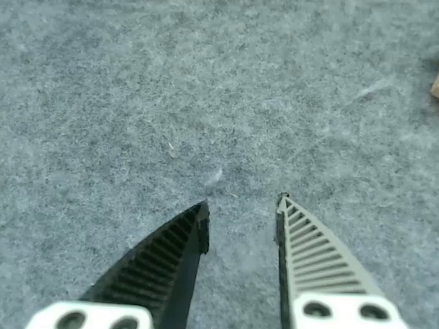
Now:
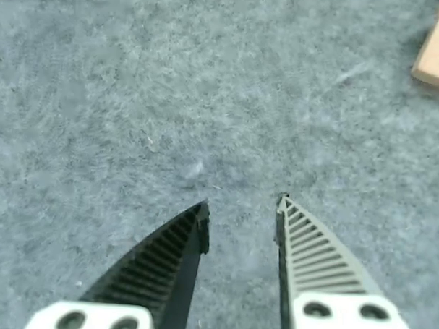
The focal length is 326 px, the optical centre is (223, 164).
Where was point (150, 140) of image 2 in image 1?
[171, 146]
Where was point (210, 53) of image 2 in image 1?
[233, 63]
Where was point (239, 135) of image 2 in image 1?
[258, 144]
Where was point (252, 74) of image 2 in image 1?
[274, 84]
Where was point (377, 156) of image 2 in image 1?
[395, 172]
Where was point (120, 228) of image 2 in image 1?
[137, 231]
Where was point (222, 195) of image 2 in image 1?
[239, 203]
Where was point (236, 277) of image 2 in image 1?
[250, 285]
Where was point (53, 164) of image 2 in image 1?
[75, 165]
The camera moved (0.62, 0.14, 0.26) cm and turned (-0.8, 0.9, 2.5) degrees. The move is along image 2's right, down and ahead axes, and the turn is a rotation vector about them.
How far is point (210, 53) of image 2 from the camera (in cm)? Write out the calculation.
Match in image 1: (233, 63)
Lens distortion: small
With the camera's turn undone = (233, 63) rotated by (0.8, -0.9, -2.5) degrees = (223, 58)
Disparity in x = 223 − 210 = 13 px
Pixels from centre = 223 − 223 = 0 px
Depth = (focal length × move right − pixels from centre × move ahead) / disparity = (326 × 0.62 − 0 × 0.26) / 13 = (202.12 − 0) / 13 = 202.12 / 13 = 15.5 cm
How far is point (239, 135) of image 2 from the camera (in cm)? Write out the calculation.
Match in image 1: (258, 144)
Lens distortion: small
With the camera's turn undone = (258, 144) rotated by (0.8, -0.9, -2.5) degrees = (252, 138)
Disparity in x = 252 − 239 = 13 px
Pixels from centre = 252 − 223 = 29 px
Depth = (focal length × move right − pixels from centre × move ahead) / disparity = (326 × 0.62 − 29 × 0.26) / 13 = (202.12 − 7.54) / 13 = 194.58 / 13 = 15.0 cm
